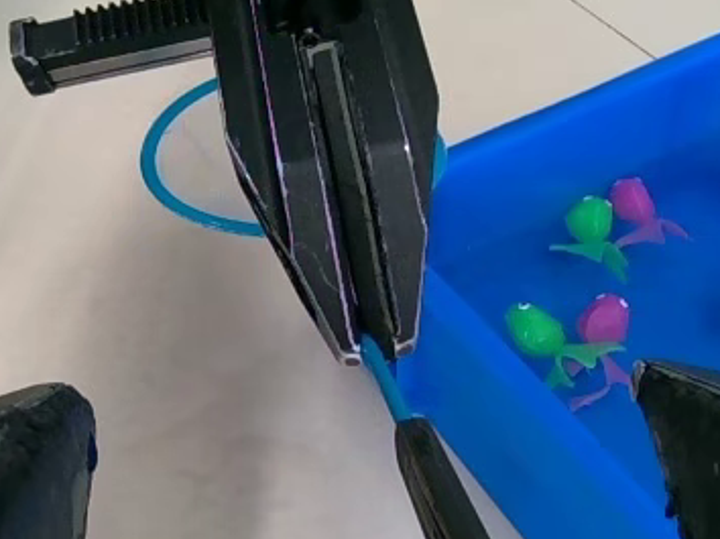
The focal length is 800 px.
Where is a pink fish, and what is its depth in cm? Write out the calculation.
Pixel: (629, 198)
Edge pixels: (646, 186), (652, 243)
Size in pixels = sqrt((652 - 646)^2 + (243 - 186)^2) = 57 px
True size: about 2.3 cm
Depth = focal length * true size / size in pixels = 800 * 2.3 / 57 = 32.3 cm
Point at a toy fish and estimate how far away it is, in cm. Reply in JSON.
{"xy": [588, 222], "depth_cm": 30.8}
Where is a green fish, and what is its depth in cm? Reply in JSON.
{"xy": [535, 330], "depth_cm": 28.6}
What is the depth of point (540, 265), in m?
0.316
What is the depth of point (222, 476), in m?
0.295
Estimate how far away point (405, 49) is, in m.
0.138
